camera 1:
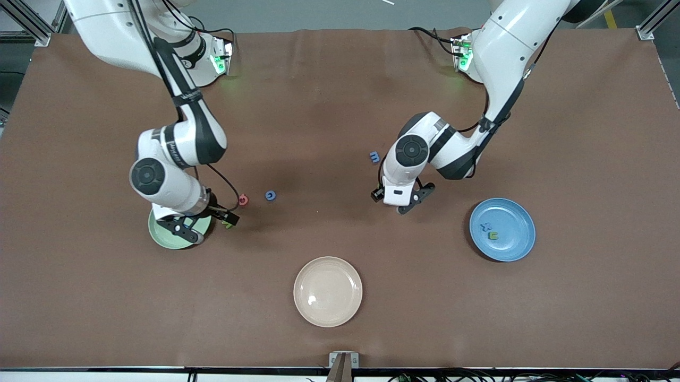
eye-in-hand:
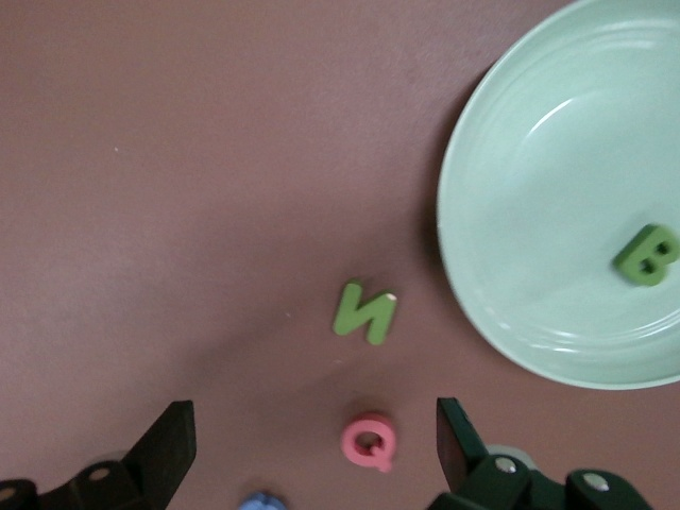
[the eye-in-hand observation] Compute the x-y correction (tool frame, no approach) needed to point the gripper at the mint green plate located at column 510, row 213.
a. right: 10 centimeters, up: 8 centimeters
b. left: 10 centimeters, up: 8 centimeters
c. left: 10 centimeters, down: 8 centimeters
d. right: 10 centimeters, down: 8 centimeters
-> a
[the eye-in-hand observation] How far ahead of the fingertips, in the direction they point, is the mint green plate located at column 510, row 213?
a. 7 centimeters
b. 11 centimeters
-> a
